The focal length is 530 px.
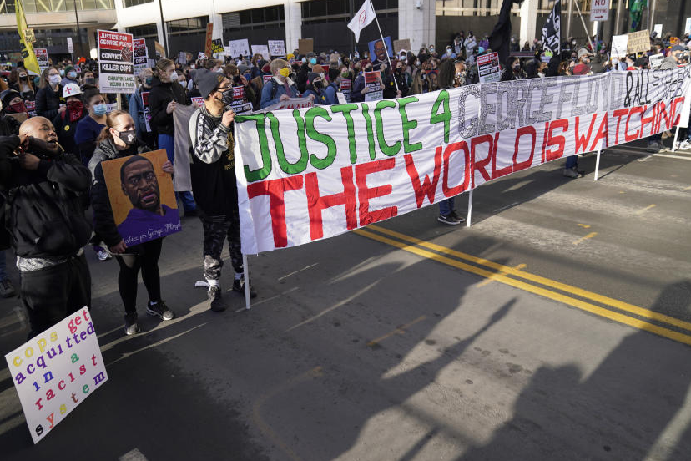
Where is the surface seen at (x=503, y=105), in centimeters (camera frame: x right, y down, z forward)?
(213, -169, 720)

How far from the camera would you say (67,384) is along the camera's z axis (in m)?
3.50

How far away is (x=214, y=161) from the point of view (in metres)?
4.57

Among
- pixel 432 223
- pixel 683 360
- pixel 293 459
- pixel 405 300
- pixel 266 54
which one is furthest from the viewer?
pixel 266 54

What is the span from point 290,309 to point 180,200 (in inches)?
173

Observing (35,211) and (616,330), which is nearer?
(35,211)

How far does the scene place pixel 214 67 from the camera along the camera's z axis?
10779 mm

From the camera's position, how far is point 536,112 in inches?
304

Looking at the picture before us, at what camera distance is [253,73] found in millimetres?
16595

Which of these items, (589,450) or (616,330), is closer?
(589,450)

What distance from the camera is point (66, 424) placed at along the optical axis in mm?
3474

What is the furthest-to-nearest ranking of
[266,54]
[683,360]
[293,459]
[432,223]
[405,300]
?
[266,54], [432,223], [405,300], [683,360], [293,459]

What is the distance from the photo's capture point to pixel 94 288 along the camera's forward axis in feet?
18.4

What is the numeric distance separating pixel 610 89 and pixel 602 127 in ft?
2.01

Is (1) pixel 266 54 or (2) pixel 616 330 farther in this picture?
(1) pixel 266 54

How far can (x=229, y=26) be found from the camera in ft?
131

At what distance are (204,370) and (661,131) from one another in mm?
9970

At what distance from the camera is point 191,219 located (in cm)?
796

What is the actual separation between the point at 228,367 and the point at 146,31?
55.7 m

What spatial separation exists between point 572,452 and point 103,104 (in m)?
5.56

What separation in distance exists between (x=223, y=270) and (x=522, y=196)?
494cm

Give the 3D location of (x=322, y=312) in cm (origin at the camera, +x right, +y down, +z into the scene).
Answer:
(-21, 75, 488)

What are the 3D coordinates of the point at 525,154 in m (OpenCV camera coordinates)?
(2.61, -1.11, 7.78)
